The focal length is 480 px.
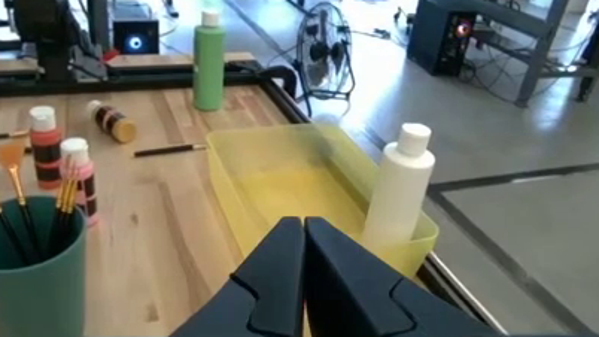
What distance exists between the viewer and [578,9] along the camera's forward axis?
3.696 meters

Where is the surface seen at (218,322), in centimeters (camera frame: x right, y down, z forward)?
(-1.0, 2.0, 6.2)

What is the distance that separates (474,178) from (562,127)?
3.407 feet

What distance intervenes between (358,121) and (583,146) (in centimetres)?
128.0

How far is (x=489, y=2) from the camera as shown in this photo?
3.393 metres

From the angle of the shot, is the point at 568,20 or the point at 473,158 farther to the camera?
the point at 568,20

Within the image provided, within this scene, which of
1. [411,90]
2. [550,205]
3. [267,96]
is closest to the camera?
[267,96]

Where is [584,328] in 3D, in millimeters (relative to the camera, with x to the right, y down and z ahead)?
(935, 527, 1660)

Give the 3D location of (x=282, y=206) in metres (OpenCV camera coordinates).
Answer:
(-0.023, 0.047, 0.609)

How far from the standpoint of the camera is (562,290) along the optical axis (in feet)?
5.934

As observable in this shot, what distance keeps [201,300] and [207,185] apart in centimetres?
19.5

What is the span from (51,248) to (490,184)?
7.552 feet

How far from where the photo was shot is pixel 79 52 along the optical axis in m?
0.813

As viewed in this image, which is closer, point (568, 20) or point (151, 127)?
point (151, 127)

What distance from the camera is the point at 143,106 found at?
795mm

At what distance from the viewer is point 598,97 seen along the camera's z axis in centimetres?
354.7

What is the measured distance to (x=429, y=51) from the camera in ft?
11.891

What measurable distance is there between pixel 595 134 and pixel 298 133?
2.935m

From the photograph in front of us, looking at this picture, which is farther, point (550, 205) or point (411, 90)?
point (411, 90)

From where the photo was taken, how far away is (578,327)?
1662 mm

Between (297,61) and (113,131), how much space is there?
6.820 feet

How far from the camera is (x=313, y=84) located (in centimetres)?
270.5

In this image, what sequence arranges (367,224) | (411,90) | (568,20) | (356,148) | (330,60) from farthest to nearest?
1. (568,20)
2. (411,90)
3. (330,60)
4. (356,148)
5. (367,224)
